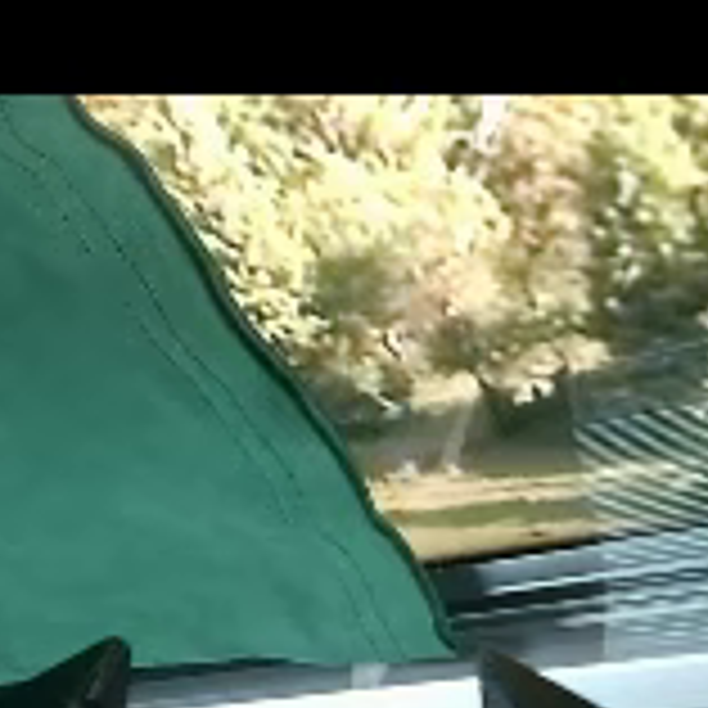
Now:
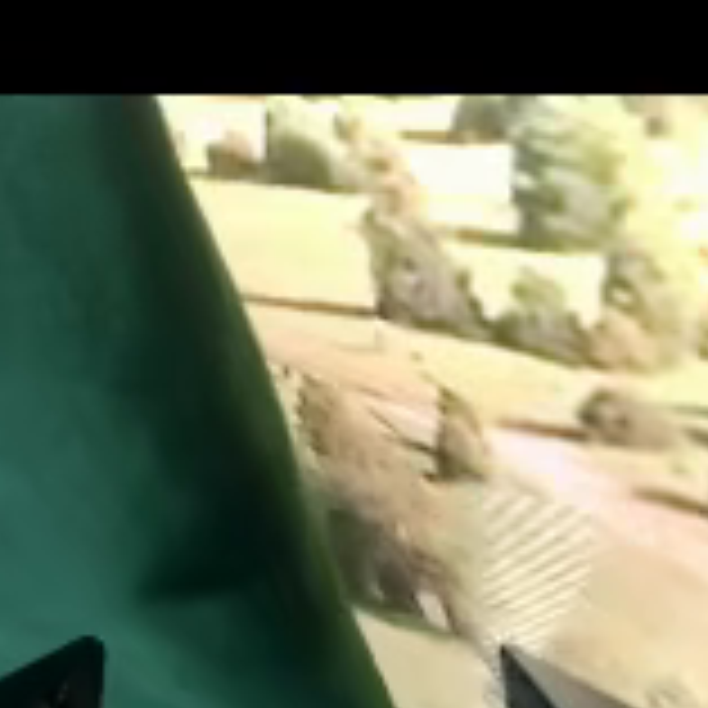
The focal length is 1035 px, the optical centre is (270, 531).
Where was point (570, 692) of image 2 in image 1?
on the gripper
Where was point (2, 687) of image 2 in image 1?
on the gripper
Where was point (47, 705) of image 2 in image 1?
on the gripper
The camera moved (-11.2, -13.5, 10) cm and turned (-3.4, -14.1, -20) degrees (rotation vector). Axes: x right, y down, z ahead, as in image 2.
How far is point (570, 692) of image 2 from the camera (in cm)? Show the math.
Match in image 1: it moves with the camera, so can't triangulate
Depth by eye ≈ 14.3 cm
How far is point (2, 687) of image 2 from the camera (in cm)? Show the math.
Match in image 1: it moves with the camera, so can't triangulate
Depth by eye ≈ 14.0 cm
